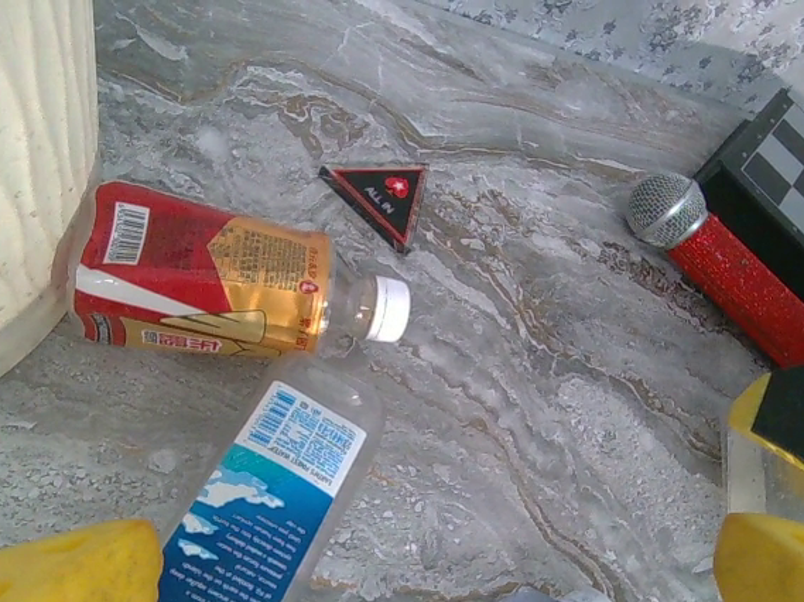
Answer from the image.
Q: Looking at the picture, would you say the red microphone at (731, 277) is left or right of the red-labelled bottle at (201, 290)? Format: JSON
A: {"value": "right"}
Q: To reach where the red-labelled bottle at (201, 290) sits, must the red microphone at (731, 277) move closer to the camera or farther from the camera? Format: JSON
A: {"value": "closer"}
